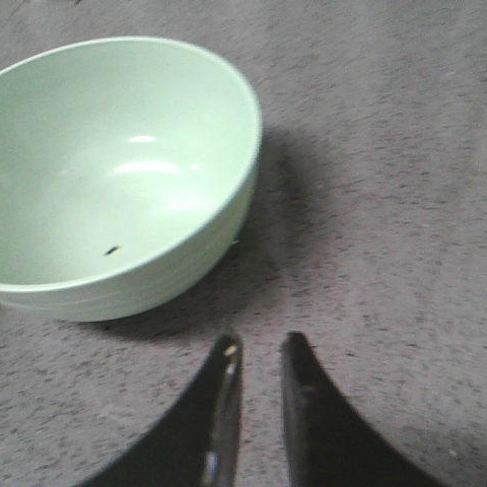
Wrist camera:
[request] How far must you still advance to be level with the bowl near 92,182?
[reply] 9.9 inches
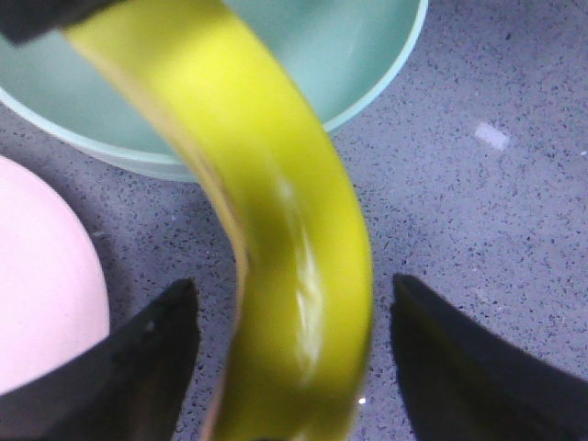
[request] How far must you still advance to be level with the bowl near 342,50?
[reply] 6.1 inches
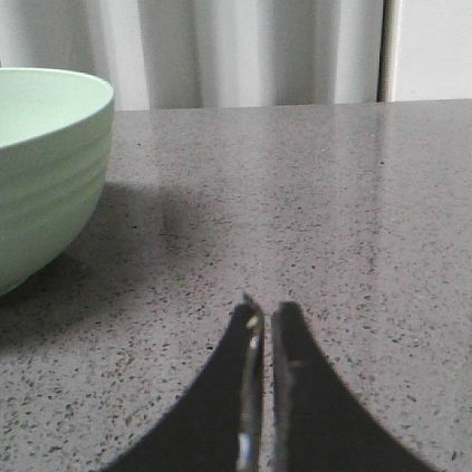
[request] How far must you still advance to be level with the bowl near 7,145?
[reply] 4.4 inches
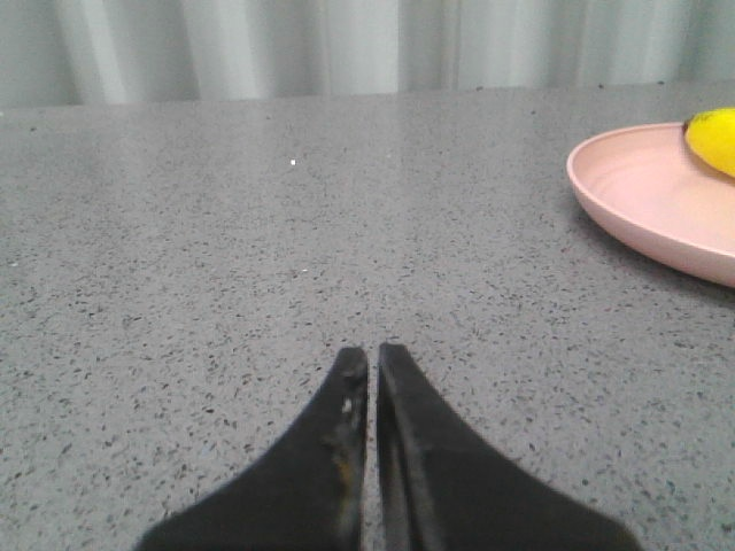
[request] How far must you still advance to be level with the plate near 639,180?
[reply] 10.0 inches
